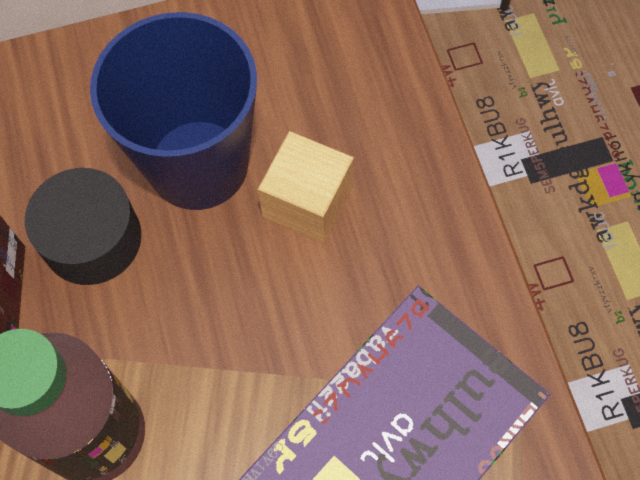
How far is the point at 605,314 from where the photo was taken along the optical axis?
1.374 meters

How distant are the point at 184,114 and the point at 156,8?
0.082 m

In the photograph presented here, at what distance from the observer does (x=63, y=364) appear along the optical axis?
365mm

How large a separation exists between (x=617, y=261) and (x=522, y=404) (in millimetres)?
1085

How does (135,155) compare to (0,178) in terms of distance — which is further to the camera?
(0,178)

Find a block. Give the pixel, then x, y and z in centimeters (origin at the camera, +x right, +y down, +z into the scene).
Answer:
[306, 186], at (-0.7, -2.6, 47.5)

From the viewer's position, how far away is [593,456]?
457 mm

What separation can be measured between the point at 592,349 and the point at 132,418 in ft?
3.389

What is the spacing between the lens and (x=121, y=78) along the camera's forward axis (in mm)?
467

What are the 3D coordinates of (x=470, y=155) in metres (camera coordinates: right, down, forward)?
(0.081, -0.045, 0.520)

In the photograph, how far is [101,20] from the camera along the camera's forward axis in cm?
55.8

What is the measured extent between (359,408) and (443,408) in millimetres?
33

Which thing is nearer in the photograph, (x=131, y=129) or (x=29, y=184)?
(x=131, y=129)

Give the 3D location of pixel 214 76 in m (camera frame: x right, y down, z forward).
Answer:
(-0.053, -0.083, 0.489)

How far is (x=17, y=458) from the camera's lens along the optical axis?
462mm

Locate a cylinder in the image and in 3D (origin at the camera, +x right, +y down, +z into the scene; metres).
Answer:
(83,226), at (-0.116, -0.007, 0.475)

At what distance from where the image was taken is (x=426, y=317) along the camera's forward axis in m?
0.393

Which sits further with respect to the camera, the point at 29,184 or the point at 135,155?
the point at 29,184

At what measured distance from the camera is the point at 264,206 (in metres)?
0.492
